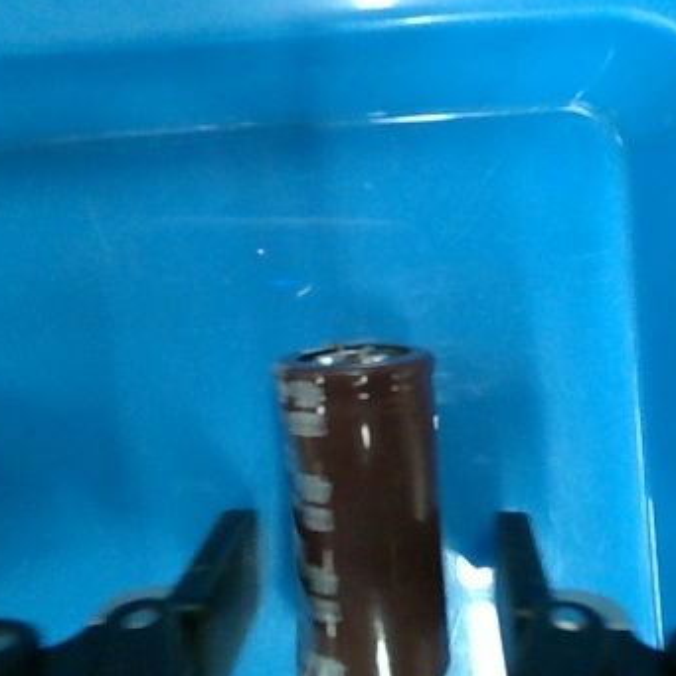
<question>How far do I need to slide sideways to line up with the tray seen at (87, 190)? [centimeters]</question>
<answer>Left: 5.5 cm</answer>
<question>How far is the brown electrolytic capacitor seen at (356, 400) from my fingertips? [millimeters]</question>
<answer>About 57 mm</answer>
